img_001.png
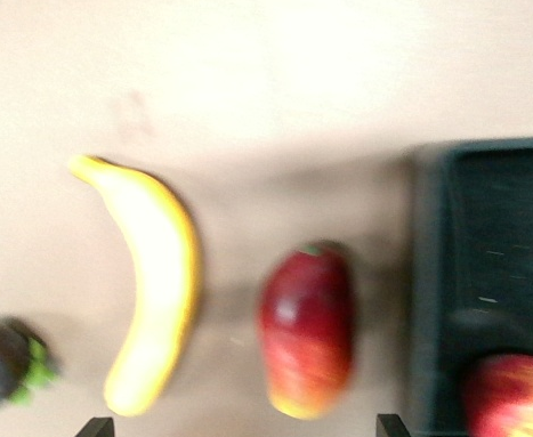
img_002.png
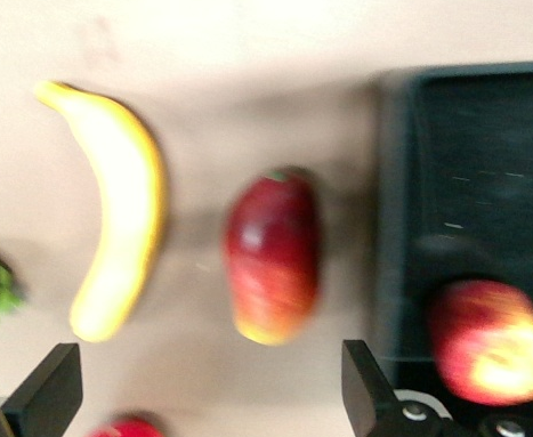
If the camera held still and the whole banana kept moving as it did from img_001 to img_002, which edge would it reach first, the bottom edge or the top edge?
The top edge

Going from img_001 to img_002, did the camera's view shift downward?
Yes

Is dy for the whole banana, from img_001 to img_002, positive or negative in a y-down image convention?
Negative

